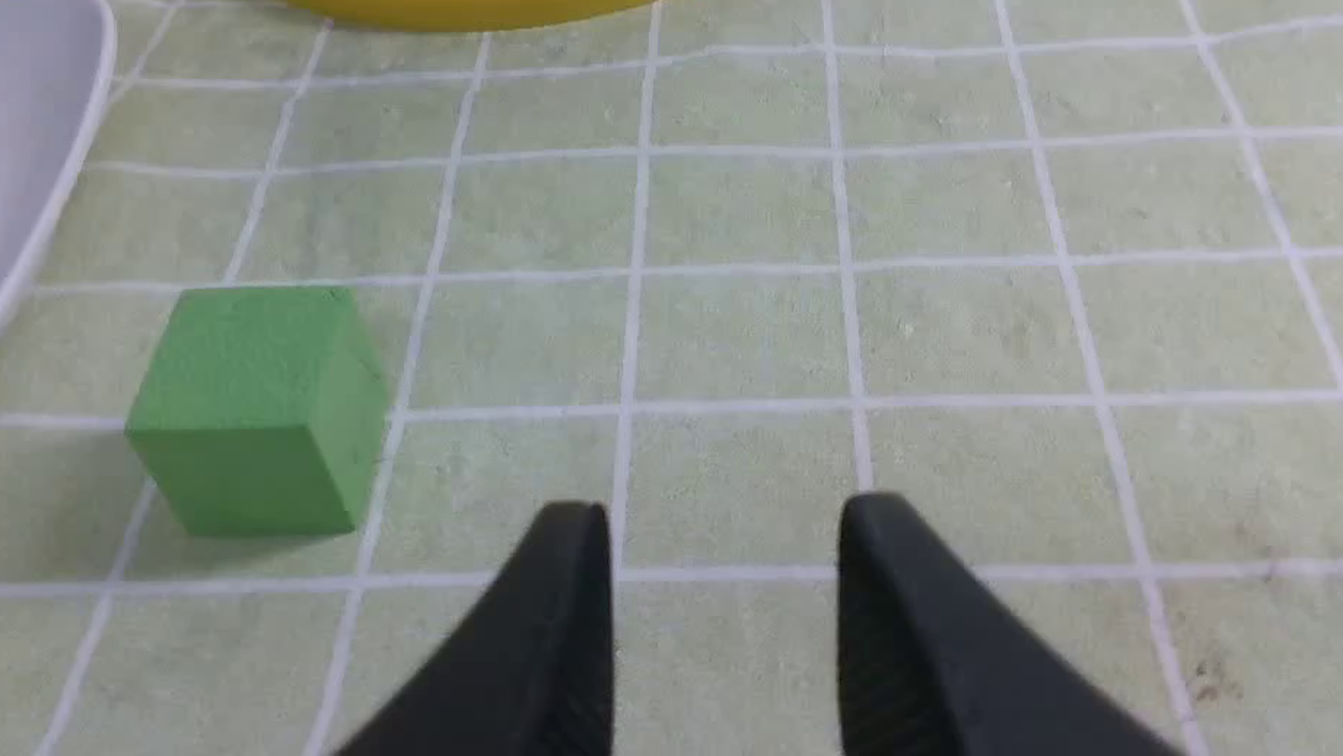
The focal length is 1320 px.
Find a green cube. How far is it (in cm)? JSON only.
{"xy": [260, 415], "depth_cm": 24.0}
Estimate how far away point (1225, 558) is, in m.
0.24
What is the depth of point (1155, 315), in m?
0.29
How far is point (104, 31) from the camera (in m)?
0.35
